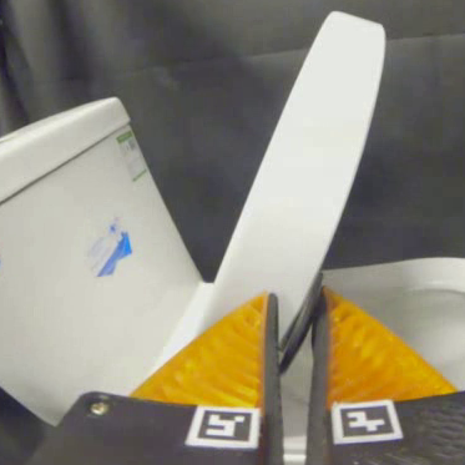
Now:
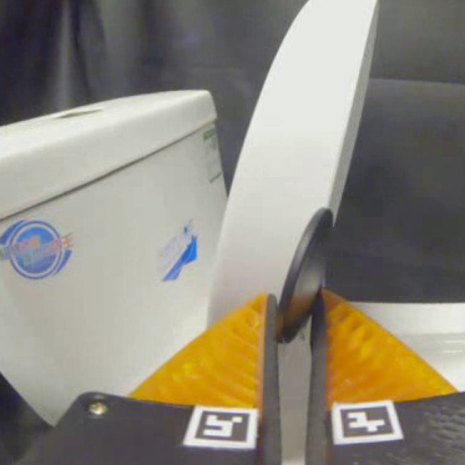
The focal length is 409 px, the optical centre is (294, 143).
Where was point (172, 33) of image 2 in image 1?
[92, 46]
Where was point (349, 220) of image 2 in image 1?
hidden
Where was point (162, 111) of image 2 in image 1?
[73, 123]
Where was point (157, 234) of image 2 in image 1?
[81, 235]
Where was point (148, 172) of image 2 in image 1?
[62, 182]
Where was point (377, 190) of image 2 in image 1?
hidden
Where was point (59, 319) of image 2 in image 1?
[5, 318]
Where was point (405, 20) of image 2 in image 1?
out of view
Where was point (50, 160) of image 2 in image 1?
out of view
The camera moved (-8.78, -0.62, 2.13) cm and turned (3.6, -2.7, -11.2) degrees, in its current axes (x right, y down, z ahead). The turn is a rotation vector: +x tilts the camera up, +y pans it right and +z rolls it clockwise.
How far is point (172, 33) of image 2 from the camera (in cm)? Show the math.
In image 1: (92, 46)
Lens distortion: too large to triangulate
Estimated depth ≈ 74.1 cm
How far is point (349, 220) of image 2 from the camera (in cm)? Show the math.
In image 1: hidden, so can't triangulate
Estimated depth ≈ 75.0 cm
